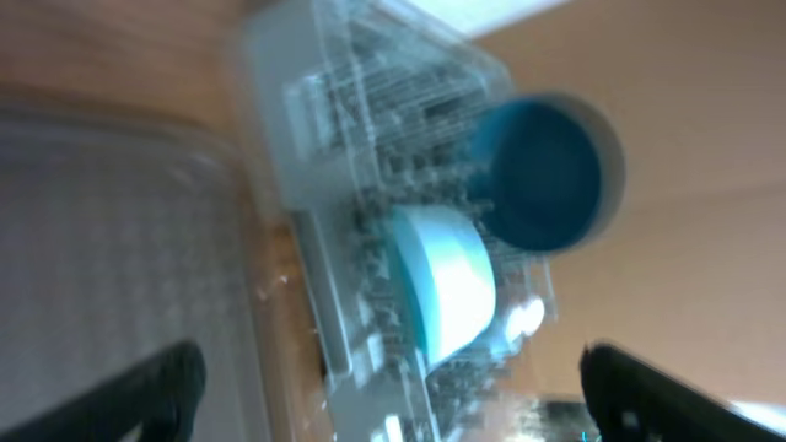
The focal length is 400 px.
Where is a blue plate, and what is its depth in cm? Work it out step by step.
Position in the image: (548, 172)
Endpoints: (547, 93), (547, 252)
Size in pixels = 252 - 93 = 159 px
Physical size ≈ 19.5 cm
Depth = focal length × physical size / size in pixels = 400 × 19.5 / 159 = 49.1 cm
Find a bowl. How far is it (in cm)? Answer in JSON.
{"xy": [448, 283], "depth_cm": 30.5}
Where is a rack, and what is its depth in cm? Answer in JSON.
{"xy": [367, 246], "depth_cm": 32.4}
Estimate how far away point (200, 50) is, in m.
0.30
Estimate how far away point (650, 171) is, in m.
0.74
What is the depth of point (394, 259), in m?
0.31
